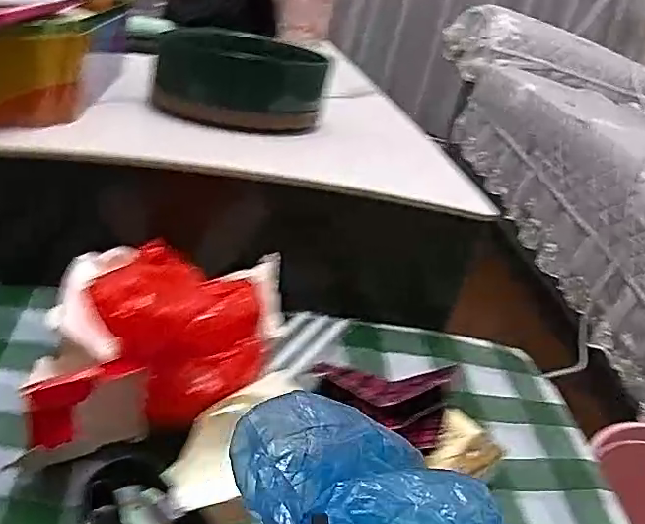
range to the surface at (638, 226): 94.0cm
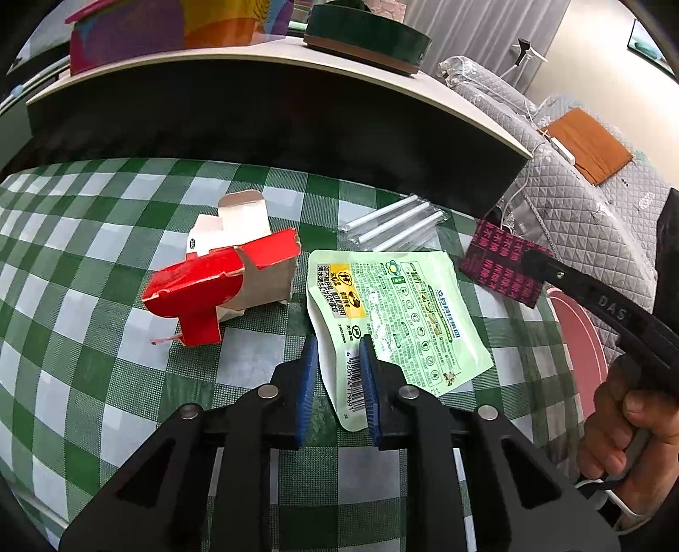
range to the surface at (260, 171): 19.6cm
